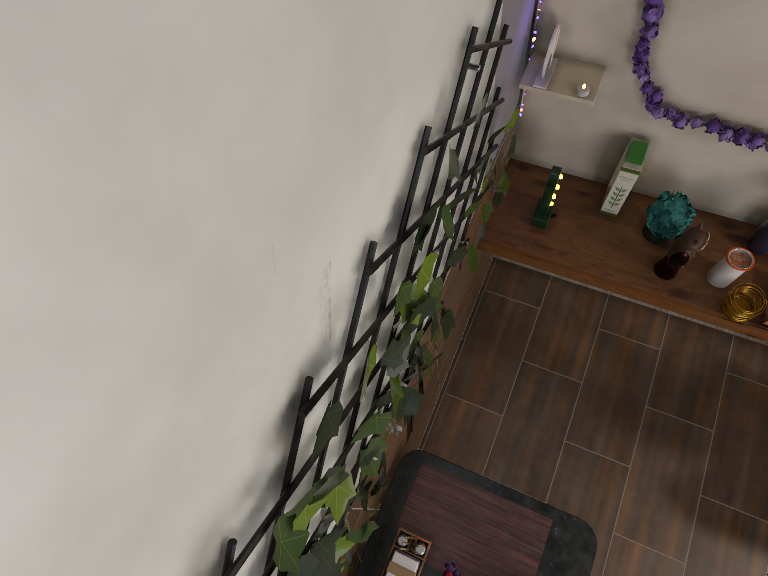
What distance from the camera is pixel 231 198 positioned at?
0.43 m

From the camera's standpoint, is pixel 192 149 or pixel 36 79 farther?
pixel 192 149

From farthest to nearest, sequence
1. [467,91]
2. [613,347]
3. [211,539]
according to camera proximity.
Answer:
[613,347]
[467,91]
[211,539]

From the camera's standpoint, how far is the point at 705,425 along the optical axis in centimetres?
248.5

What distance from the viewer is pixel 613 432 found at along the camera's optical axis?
8.265ft

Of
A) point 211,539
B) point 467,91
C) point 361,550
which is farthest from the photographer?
point 361,550

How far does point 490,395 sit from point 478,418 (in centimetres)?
13.0

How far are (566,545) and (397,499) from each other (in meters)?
0.56

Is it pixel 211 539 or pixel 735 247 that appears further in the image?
pixel 735 247

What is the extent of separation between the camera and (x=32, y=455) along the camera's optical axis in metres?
0.33

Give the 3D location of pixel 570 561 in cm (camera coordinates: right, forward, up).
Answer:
(59.2, 168.4, -86.9)

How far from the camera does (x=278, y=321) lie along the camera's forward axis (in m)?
0.60

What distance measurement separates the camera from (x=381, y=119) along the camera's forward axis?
689 mm

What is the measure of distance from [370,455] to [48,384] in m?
0.81

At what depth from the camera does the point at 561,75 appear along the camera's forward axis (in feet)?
5.14

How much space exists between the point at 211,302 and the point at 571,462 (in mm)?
2415

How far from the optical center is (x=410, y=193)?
2.931 ft

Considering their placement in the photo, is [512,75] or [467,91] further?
[512,75]

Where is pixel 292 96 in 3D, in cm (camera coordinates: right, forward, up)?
(-8.1, 47.0, 17.0)

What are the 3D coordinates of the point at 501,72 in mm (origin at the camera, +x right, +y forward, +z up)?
(301, 1360, 553)

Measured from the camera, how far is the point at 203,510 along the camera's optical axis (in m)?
0.58

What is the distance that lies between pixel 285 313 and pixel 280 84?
261 millimetres

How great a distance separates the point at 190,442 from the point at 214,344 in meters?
0.10
